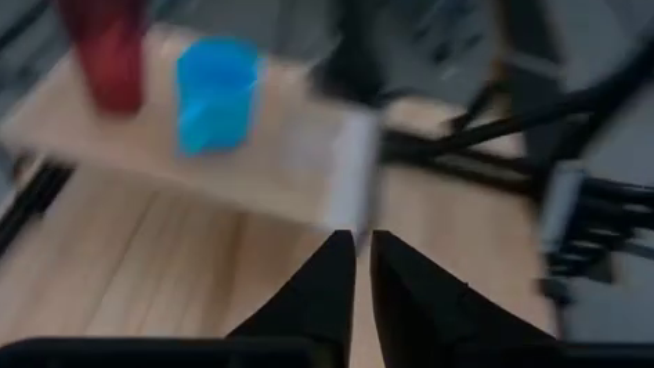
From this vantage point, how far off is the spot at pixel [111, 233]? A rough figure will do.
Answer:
approximately 22 in
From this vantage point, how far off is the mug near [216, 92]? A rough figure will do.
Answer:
approximately 17 in
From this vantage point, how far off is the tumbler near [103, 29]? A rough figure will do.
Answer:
approximately 16 in
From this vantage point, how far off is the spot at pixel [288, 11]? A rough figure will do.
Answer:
approximately 98 in
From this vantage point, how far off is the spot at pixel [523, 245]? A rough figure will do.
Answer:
approximately 28 in
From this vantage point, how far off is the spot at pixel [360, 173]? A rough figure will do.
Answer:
approximately 21 in
